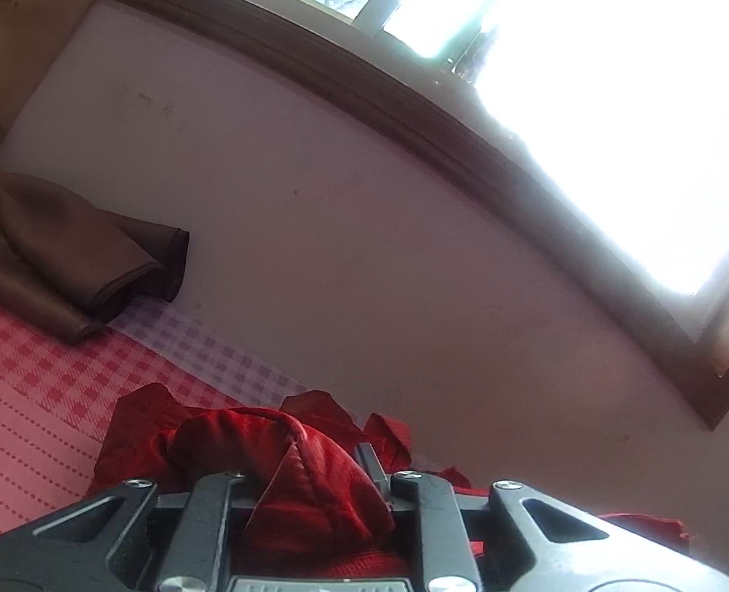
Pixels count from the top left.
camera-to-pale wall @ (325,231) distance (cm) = 54.7
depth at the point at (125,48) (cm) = 45.6
